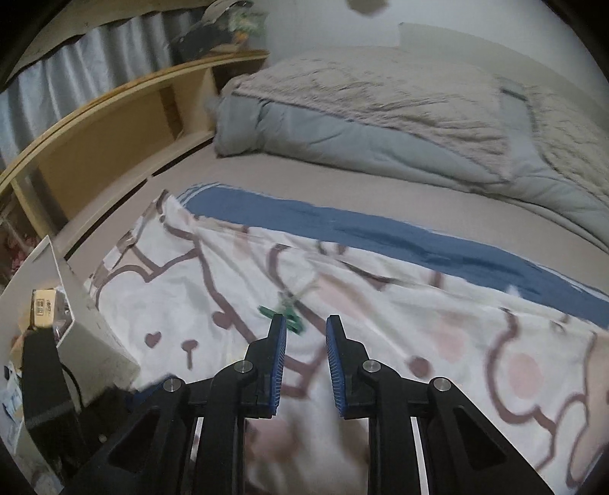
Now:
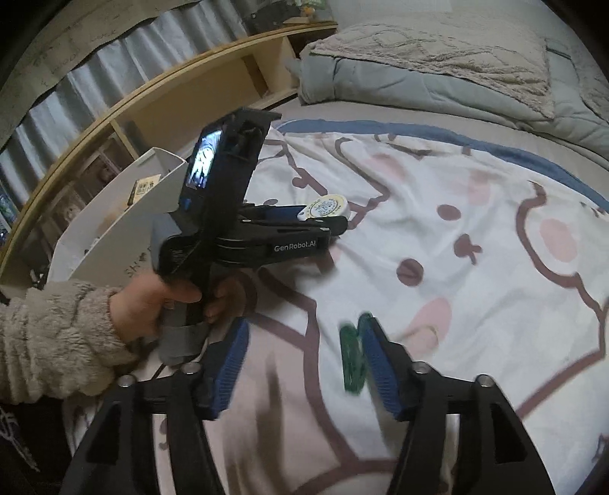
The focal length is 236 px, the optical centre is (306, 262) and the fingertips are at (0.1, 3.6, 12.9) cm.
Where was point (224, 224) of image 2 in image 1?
out of view
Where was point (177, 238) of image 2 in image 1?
out of view
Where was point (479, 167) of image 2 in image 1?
[451, 306]
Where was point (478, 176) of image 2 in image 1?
[450, 318]
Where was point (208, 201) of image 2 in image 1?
out of view
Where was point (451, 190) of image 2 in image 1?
[421, 337]
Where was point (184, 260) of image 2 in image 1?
out of view
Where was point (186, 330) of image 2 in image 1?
out of view
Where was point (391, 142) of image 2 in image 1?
[341, 258]
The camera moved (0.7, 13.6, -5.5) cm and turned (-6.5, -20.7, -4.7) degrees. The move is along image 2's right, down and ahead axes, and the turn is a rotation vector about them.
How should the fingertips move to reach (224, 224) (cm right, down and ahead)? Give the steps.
In image 1: out of view, so can't triangulate
Depth ≈ 14.2 cm
Right of the camera ≈ -5.2 cm
Down from the camera ≈ -2.4 cm
From the fingertips = (right, down, depth) - fingertips = (-5.2, -2.4, 14.2) - (0.1, 3.6, 12.9) = (-5.3, -6.0, 1.3) cm
Is that point where the fingertips would close? no
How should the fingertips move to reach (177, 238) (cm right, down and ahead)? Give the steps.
In image 1: out of view, so can't triangulate
Depth ≈ 12.3 cm
Right of the camera ≈ -7.6 cm
Down from the camera ≈ -1.4 cm
From the fingertips = (right, down, depth) - fingertips = (-7.6, -1.4, 12.3) - (0.1, 3.6, 12.9) = (-7.7, -5.0, -0.6) cm
Is that point where the fingertips would close? no
